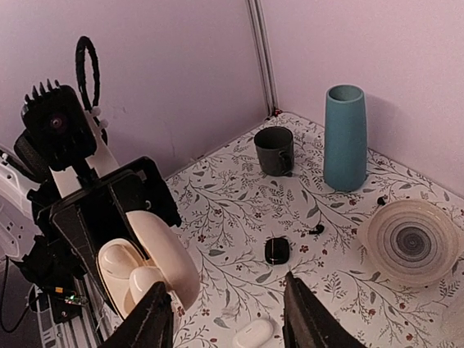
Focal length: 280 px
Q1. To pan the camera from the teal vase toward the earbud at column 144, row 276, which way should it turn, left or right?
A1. Left

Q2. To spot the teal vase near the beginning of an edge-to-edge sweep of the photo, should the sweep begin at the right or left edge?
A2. Right

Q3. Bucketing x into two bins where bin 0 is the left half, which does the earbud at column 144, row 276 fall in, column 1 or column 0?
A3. Column 0

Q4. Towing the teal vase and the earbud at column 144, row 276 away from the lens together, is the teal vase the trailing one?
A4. No

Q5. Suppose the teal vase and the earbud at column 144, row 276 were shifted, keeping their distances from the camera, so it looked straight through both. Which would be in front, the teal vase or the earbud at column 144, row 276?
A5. The earbud

